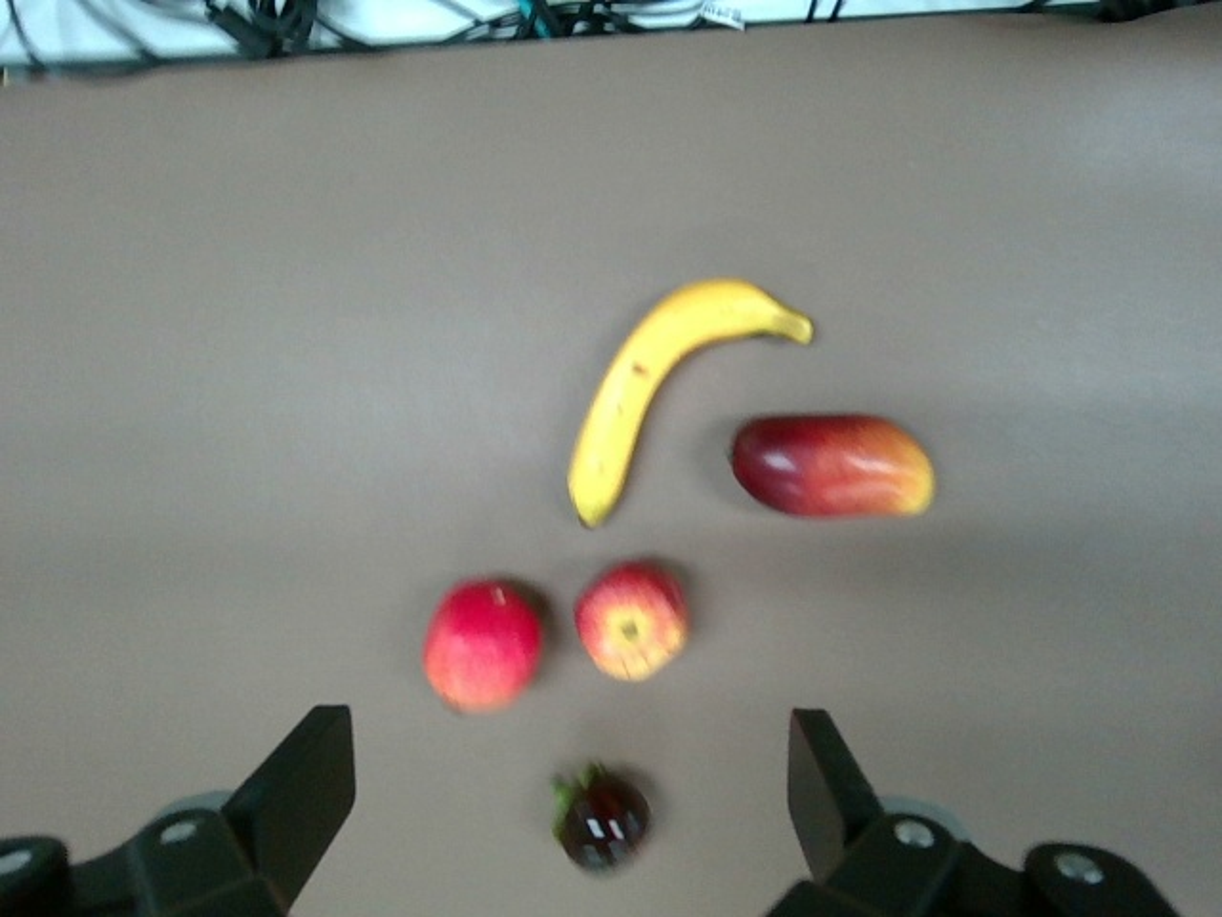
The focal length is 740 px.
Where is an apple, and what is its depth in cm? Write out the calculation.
Position in the image: (632, 621)
Edges: (589, 654), (678, 587)
Size in the image = sqrt((678 - 589)^2 + (654 - 587)^2) = 111 px
Actual size: about 6.7 cm
Distance = focal length * actual size / size in the image = 740 * 6.7 / 111 = 44.7 cm
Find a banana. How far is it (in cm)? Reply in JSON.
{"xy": [653, 377], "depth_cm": 45.6}
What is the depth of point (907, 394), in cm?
47.4
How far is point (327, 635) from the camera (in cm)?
53.4
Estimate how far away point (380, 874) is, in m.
0.545
